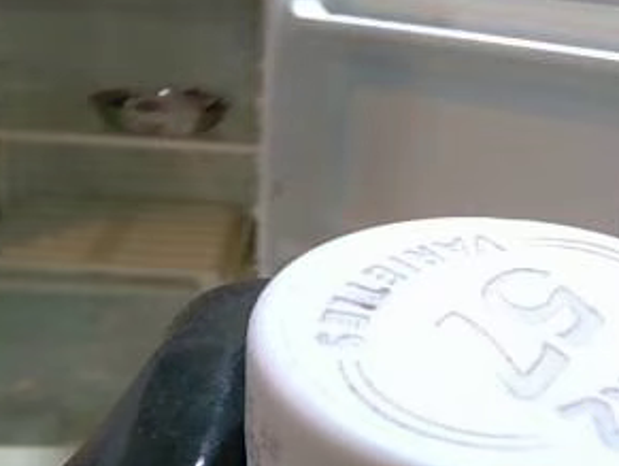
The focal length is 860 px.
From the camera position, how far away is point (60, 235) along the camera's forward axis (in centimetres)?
106.9

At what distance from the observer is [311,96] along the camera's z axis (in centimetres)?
71.9

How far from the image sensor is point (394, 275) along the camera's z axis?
0.227 feet

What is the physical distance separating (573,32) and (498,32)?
0.056m

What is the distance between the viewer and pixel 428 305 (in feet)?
0.214

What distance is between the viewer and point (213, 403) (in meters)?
0.071

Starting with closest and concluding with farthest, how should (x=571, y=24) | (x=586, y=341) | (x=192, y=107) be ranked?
(x=586, y=341) < (x=571, y=24) < (x=192, y=107)

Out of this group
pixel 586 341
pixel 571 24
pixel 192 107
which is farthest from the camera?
pixel 192 107

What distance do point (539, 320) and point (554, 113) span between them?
0.631m

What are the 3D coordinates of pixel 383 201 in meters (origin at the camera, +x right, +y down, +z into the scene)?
(0.066, -0.028, 0.761)

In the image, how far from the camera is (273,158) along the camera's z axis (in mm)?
719

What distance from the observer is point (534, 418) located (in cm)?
6.0

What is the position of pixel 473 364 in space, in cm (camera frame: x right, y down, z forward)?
(1.2, 0.9, 6.1)

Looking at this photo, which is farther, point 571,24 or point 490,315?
point 571,24

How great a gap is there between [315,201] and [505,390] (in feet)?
2.291

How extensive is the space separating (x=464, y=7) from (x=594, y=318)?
60.7 cm

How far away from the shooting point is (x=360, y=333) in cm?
6.4

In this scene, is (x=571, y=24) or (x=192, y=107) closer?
(x=571, y=24)

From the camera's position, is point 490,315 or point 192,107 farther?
point 192,107

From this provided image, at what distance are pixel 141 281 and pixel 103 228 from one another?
0.434 feet

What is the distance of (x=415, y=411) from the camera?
60 millimetres

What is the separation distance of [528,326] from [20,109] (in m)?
0.981

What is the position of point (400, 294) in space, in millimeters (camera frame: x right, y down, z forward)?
(7, 5, 67)
